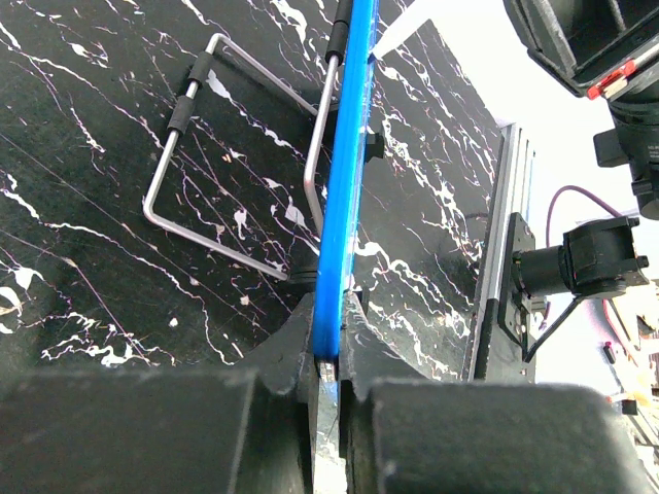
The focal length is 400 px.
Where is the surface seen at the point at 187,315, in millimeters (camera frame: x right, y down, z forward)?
(-84, 38, 235)

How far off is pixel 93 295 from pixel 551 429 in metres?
0.22

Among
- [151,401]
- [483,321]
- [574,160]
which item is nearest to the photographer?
[151,401]

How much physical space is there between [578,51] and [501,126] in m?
0.60

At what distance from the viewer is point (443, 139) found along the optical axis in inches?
20.03

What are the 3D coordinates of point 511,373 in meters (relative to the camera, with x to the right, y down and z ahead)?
(0.218, 0.148, 0.482)

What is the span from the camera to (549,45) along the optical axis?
17.6 cm

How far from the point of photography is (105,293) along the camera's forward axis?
0.21m

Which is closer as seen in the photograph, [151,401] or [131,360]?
[151,401]

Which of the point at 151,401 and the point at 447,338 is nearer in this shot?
the point at 151,401

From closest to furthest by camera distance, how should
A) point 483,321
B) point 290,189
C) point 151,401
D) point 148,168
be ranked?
point 151,401, point 148,168, point 290,189, point 483,321

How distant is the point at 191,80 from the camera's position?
0.27 metres

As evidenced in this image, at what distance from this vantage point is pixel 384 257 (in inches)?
14.69

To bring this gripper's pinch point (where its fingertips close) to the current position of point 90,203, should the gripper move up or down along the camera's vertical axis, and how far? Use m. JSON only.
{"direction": "up", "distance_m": 0.045}

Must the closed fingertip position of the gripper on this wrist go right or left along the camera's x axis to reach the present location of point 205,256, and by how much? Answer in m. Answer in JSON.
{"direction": "left", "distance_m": 0.076}

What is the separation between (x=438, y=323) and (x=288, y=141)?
0.767ft

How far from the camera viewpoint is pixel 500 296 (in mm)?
505

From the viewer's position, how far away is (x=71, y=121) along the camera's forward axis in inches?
8.44

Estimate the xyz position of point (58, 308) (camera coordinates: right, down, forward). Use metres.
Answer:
(-0.132, 0.028, 0.192)

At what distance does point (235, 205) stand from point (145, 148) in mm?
65

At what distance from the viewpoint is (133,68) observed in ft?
0.80

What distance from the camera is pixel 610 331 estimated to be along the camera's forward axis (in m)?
0.84

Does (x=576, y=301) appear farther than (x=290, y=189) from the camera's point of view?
Yes

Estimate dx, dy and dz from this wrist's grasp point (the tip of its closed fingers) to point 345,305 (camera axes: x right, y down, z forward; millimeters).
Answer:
(7, -2, -20)

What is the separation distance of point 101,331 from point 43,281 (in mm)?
36

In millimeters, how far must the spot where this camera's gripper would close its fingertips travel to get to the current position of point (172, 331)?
120

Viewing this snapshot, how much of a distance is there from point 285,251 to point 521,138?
60.3 cm
